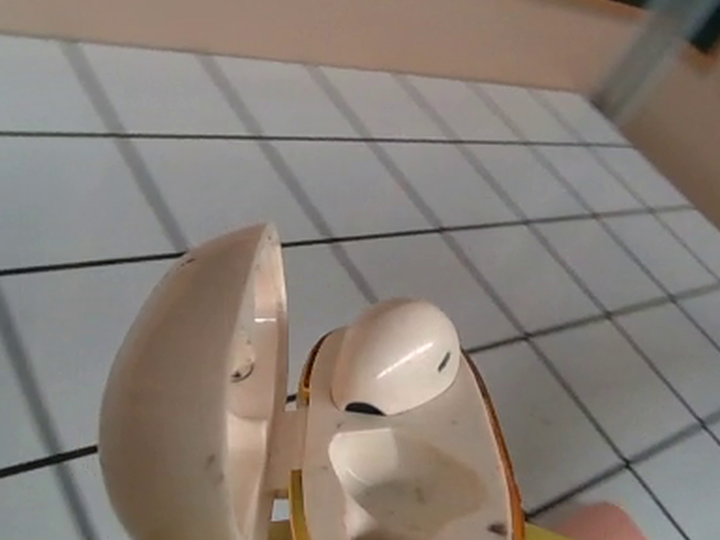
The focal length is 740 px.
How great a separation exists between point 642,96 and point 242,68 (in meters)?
0.53

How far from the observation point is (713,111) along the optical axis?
82.3 cm

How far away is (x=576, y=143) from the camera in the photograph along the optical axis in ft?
2.50

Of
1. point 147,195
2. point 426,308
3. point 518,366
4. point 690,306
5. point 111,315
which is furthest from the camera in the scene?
point 690,306

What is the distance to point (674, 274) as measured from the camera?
2.104 feet

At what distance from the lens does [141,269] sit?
1.244ft

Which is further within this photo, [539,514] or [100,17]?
[100,17]

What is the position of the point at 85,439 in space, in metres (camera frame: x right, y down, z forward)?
(-0.111, 0.069, 0.299)

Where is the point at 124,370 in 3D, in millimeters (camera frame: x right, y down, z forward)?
(-21, 9, 66)

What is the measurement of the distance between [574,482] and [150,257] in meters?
0.26

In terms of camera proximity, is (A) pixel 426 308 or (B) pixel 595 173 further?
(B) pixel 595 173

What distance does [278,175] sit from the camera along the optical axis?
1.609 ft

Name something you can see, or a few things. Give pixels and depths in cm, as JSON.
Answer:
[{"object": "charging case", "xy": [407, 503], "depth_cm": 7.6}]

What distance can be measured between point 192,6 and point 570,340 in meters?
0.35

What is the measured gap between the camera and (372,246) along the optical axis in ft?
1.57

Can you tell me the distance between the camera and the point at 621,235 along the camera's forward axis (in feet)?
2.14

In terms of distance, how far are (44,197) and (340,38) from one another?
1.043ft

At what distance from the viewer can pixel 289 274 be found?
42.4 centimetres
